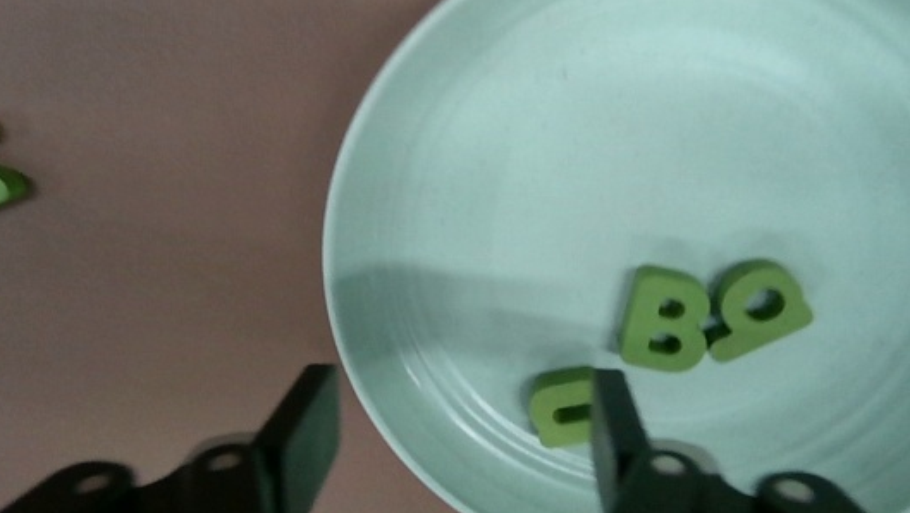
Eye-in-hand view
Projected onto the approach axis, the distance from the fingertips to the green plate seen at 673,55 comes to 2.7 centimetres.
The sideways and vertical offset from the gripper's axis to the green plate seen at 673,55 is 5.6 centimetres right and 9.0 centimetres up.
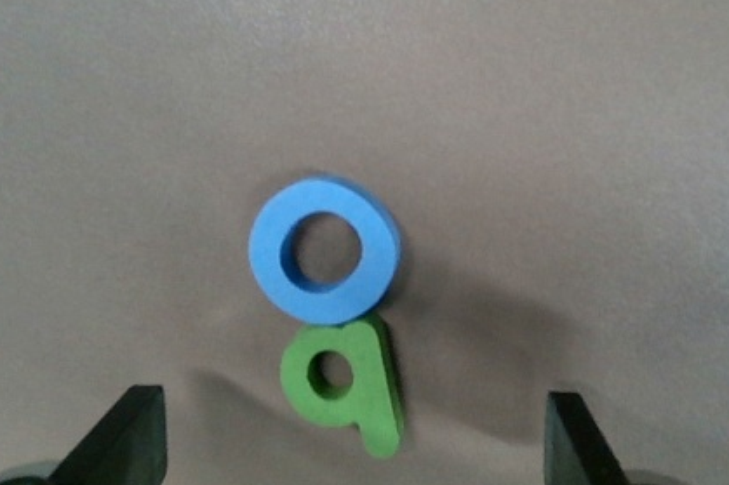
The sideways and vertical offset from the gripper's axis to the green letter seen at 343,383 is 0.3 centimetres left and 1.2 centimetres up.
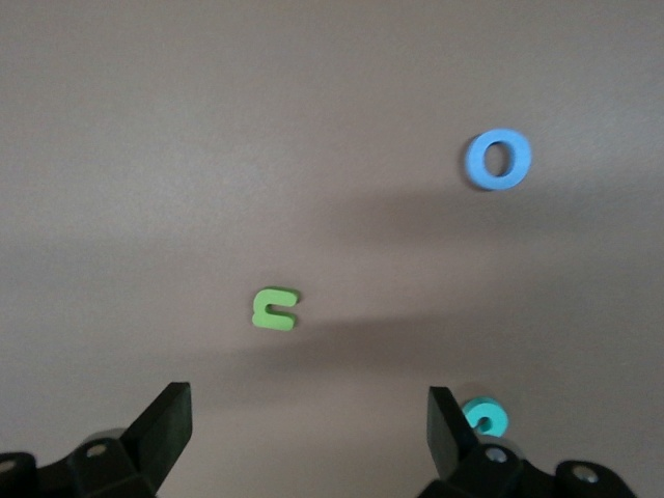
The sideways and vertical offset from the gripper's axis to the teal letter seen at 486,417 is 10.1 centimetres right and 4.3 centimetres down.
